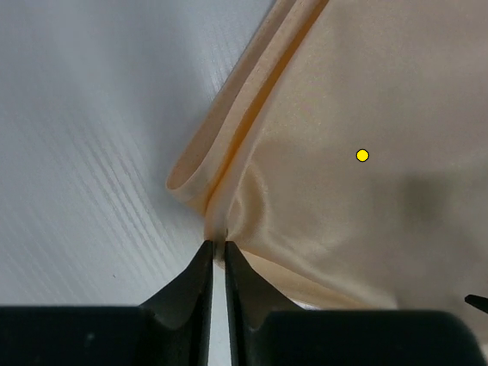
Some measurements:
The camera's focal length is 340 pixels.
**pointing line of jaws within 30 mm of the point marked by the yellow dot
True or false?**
False.

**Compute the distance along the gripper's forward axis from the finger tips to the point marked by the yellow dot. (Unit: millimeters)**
40

